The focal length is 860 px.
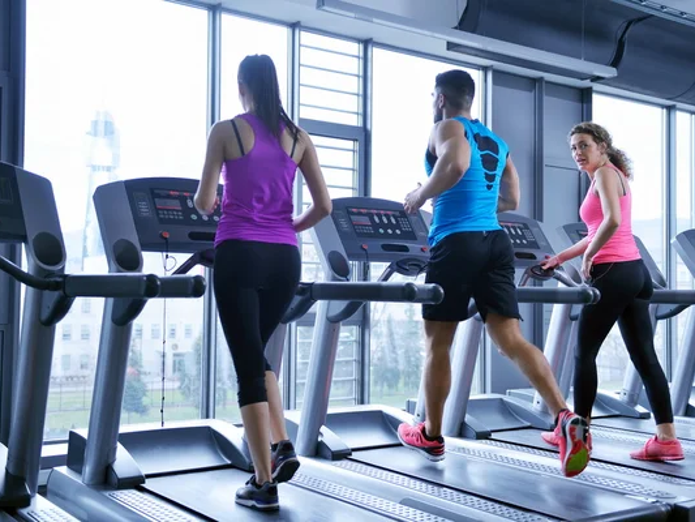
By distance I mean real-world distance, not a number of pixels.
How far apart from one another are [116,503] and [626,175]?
2.52m

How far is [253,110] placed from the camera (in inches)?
110

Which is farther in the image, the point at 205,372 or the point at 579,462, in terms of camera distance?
the point at 205,372

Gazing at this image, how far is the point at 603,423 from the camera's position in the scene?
5.11 metres

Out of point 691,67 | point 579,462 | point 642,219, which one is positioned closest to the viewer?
point 579,462

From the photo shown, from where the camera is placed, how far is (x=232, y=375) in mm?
5164

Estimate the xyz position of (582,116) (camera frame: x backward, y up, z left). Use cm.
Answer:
(-684, 115, -187)

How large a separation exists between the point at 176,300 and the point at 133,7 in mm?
1687

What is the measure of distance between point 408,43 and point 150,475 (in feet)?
11.6

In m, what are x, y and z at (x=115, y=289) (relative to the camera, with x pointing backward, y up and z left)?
(-2.49, -0.08, 0.67)

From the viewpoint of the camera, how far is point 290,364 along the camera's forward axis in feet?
17.5

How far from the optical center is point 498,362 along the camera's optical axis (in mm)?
6251

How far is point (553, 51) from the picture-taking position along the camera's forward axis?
17.3 feet

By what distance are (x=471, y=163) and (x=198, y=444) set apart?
5.52 ft

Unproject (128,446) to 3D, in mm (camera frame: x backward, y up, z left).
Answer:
(-3591, -778, 917)

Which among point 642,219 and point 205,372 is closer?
point 205,372

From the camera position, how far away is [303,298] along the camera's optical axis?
3303 millimetres

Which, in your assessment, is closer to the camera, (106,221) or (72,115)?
(106,221)

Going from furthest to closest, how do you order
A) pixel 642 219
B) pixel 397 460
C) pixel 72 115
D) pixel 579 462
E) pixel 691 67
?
pixel 642 219, pixel 691 67, pixel 72 115, pixel 397 460, pixel 579 462

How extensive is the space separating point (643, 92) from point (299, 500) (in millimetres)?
4293

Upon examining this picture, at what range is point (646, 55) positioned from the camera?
585cm

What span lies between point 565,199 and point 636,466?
3.33m

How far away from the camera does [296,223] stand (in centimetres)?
302
